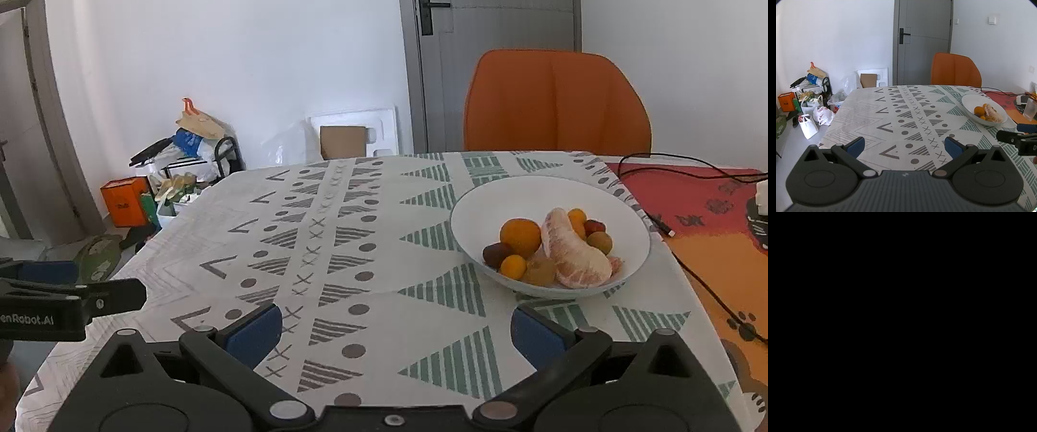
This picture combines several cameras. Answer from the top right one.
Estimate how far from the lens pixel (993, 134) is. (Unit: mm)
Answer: Roughly 316 mm from the viewpoint.
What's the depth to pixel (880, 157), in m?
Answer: Around 0.25 m.
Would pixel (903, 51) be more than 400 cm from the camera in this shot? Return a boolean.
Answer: False
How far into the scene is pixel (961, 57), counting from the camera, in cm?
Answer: Around 87 cm.
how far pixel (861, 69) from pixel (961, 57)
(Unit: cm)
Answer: About 135 cm apart.
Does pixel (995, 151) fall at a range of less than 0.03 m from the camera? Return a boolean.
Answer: False
